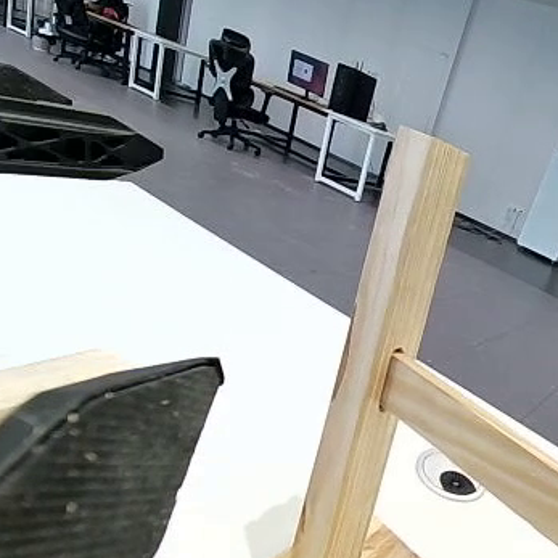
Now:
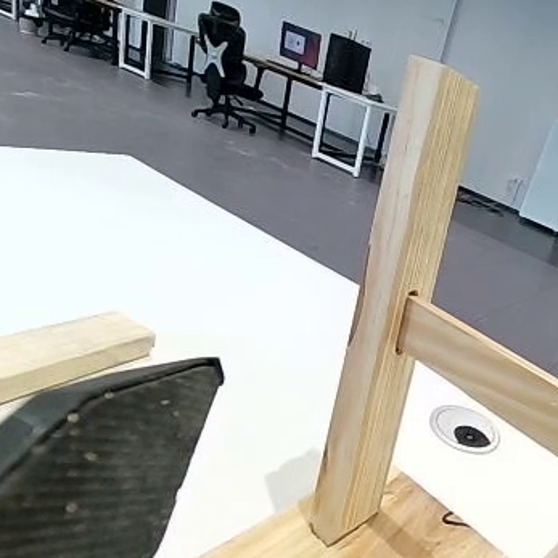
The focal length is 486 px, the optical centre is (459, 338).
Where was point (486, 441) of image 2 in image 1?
[472, 488]
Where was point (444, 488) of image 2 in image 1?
[425, 544]
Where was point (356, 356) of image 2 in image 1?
[338, 412]
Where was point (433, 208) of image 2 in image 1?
[420, 268]
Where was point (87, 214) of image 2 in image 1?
[84, 243]
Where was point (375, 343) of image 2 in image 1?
[358, 401]
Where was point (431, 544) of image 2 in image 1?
out of view
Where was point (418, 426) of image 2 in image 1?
[404, 473]
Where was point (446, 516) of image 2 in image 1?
out of view
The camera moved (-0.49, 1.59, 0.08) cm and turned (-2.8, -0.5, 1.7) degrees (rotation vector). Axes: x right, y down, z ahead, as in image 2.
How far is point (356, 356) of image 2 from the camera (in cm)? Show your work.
Match in image 1: (338, 412)
Lens distortion: small
Corrected for the turn = (338, 412) rotated by (2.8, 0.5, -1.7) degrees = (345, 391)
Disparity in y = 391 - 356 = 35 px
Pixels from centre = 391 - 338 = 53 px
Depth = (focal length * move down - pixels from centre * move ahead) / disparity = (486 * 1.59 - 53 * 0.08) / 35 = (772.74 - 4.24) / 35 = 768.5 / 35 = 22.0 cm
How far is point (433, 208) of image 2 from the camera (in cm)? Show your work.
Match in image 1: (420, 268)
Lens distortion: small
Corrected for the turn = (420, 268) rotated by (2.8, 0.5, -1.7) degrees = (422, 245)
Disparity in y = 245 - 208 = 37 px
Pixels from centre = 245 - 338 = -93 px
Depth = (focal length * move down - pixels from centre * move ahead) / disparity = (486 * 1.59 - (-93) * 0.08) / 37 = (772.74 - (-7.44)) / 37 = 780.18 / 37 = 21.1 cm
